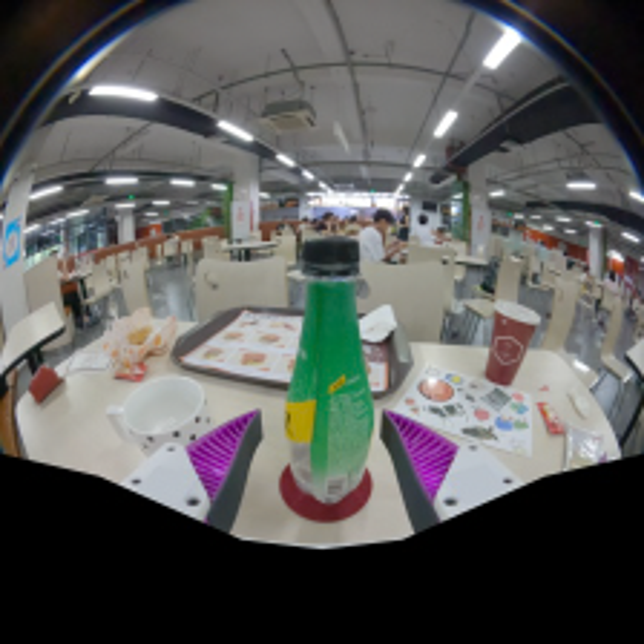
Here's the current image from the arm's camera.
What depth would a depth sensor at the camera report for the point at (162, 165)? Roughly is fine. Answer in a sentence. The point at (162, 165) appears at a camera distance of 4241 mm.
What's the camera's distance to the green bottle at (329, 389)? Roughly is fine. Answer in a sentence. Seen from the camera, the green bottle at (329, 389) lies at a depth of 110 mm.
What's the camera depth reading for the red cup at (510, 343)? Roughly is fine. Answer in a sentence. The distance from the camera to the red cup at (510, 343) is 302 mm.
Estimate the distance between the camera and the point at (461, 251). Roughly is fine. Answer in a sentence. The camera is separated from the point at (461, 251) by 2535 mm.
